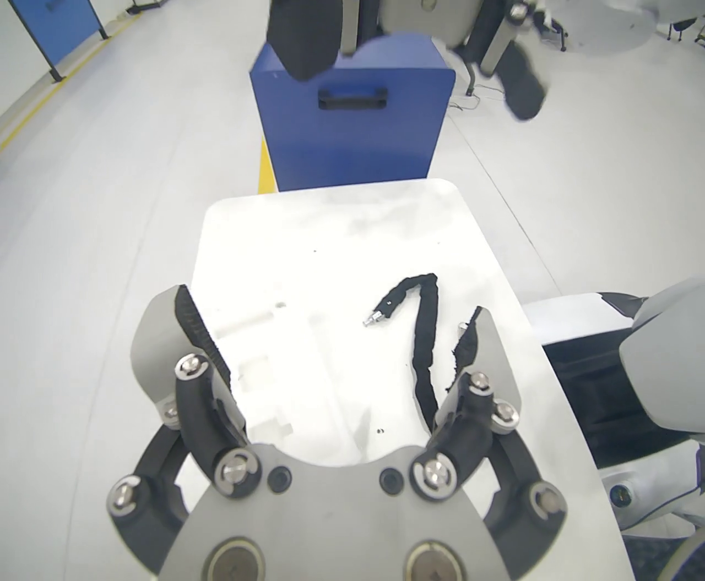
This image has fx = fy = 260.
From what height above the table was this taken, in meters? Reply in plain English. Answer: It's 0.416 m up.
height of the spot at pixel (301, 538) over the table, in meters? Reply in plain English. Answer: Its height is 0.350 m.
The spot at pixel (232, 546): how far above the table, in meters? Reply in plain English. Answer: It's 0.350 m up.
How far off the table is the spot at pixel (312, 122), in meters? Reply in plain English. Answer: Its height is 0.124 m.
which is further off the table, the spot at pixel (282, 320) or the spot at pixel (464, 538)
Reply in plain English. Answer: It's the spot at pixel (464, 538).
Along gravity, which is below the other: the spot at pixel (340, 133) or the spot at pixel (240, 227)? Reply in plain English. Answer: The spot at pixel (240, 227) is lower.
